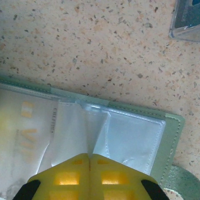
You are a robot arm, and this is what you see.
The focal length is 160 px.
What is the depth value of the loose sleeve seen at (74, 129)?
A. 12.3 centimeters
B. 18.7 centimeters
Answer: A. 12.3 centimeters
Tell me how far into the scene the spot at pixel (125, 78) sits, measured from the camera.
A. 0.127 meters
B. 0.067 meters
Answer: A. 0.127 meters
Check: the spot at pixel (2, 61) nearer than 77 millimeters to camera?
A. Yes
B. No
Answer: B. No
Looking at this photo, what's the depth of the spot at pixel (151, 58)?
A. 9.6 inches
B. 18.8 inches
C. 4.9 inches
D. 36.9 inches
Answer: C. 4.9 inches
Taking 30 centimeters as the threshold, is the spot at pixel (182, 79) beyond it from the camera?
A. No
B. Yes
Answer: A. No
